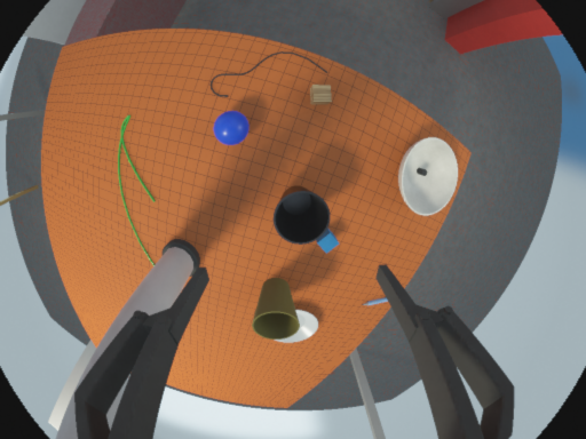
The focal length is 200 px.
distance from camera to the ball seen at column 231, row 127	27 centimeters
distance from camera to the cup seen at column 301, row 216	37 centimeters
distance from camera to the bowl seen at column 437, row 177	36 centimeters
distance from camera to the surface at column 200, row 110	30 centimeters
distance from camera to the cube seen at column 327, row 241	38 centimeters
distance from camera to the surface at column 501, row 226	155 centimeters
